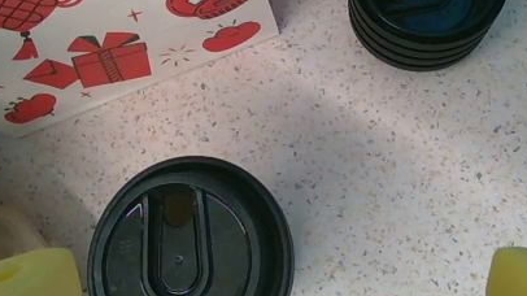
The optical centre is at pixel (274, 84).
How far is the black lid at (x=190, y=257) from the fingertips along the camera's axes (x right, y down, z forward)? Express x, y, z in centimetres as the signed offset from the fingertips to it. (-3.6, 3.6, 11.2)
